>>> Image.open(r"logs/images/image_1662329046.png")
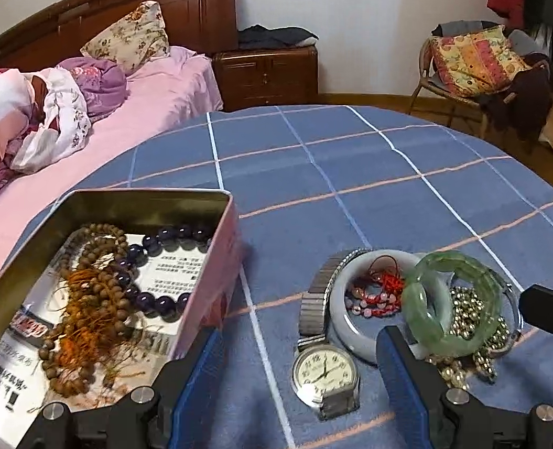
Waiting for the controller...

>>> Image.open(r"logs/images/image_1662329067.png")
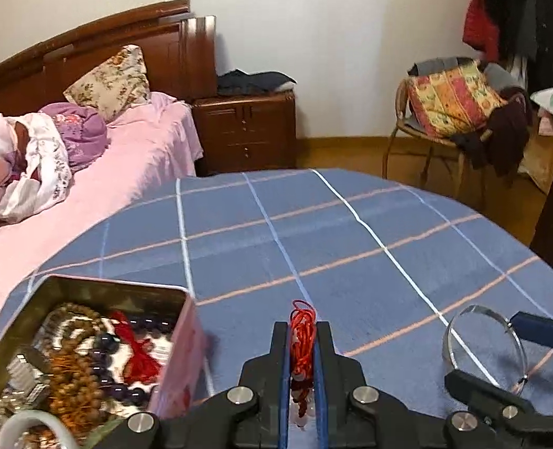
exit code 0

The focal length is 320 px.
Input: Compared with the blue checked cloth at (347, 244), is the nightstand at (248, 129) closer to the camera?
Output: no
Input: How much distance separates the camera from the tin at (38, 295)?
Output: 0.212 m
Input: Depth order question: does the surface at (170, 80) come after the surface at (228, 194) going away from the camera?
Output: yes
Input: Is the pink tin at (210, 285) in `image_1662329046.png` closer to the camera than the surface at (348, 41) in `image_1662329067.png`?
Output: yes
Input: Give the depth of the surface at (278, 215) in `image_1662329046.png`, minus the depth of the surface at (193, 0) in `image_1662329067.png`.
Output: -1.272 m
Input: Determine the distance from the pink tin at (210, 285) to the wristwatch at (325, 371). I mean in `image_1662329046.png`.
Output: 0.074 m
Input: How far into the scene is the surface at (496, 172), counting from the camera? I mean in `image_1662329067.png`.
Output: 1.081 m
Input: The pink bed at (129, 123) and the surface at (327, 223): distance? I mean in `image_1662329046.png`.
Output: 0.869 m
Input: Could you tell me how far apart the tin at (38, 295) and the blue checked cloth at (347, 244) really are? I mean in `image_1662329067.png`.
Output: 0.288 m
